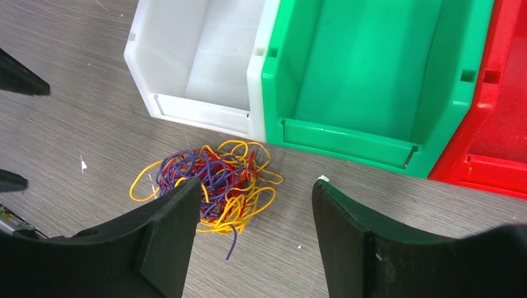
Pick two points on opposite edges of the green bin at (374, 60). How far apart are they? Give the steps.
Real size ≈ 12.0 cm
Edges: (269, 47), (473, 92)
Size in pixels = √((473 - 269)² + (92 - 47)²) = 209 px
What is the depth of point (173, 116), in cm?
24.9
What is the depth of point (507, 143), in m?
0.197
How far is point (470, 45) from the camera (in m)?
0.145
